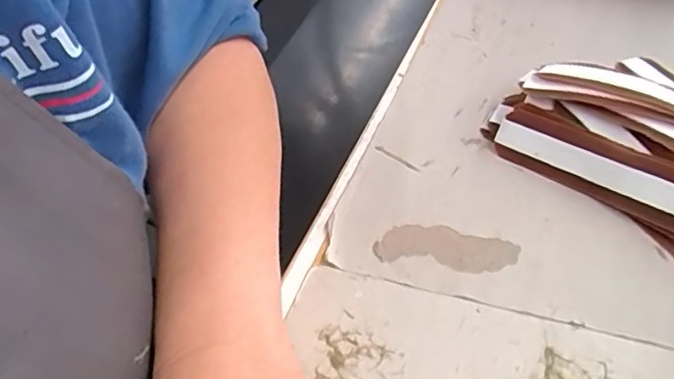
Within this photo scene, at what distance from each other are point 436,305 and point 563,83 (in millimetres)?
168

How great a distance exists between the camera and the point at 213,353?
8.54 inches

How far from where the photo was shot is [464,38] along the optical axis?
454 millimetres

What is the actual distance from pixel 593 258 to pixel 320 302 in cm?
14.6

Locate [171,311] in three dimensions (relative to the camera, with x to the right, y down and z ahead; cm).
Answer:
(-6.7, 5.0, 23.2)

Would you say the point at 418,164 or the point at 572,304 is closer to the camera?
the point at 572,304

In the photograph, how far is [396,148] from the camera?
36.5 centimetres

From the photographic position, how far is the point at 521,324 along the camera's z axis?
0.26 meters

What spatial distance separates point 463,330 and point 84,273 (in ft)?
0.55

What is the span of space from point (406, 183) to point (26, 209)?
21.7 cm

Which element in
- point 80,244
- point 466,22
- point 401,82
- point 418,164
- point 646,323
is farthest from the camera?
point 466,22

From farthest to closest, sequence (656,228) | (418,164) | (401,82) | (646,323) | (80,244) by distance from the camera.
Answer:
(401,82)
(418,164)
(656,228)
(646,323)
(80,244)

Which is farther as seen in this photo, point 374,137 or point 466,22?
point 466,22

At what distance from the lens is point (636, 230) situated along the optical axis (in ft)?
0.98

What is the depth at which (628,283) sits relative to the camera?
0.27 metres

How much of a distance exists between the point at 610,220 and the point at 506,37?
205 mm

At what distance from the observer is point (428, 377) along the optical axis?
24.9cm

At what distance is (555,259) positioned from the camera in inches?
11.44

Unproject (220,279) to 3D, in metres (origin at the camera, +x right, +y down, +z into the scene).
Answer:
(-0.047, 0.037, 0.236)

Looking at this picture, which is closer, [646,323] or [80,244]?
[80,244]

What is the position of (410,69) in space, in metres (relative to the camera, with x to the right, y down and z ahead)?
(0.057, -0.091, 0.431)

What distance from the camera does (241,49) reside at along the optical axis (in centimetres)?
33.0

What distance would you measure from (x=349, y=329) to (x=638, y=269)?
0.502 ft
